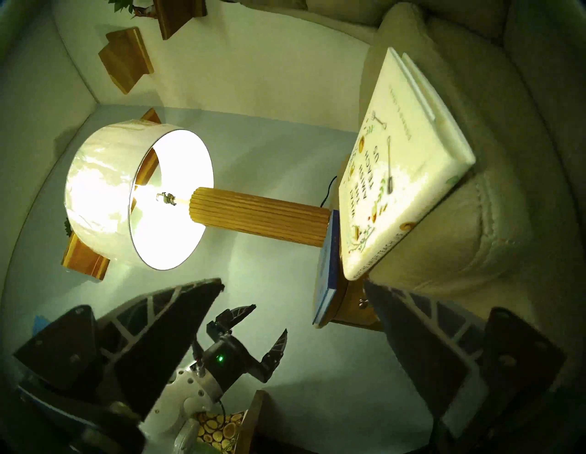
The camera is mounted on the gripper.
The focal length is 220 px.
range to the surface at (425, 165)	11 cm
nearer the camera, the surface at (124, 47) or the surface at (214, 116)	The surface at (124, 47)
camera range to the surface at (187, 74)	117 cm
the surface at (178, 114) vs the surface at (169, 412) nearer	The surface at (169, 412)
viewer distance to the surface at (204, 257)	98 cm
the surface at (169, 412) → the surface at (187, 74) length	151 cm
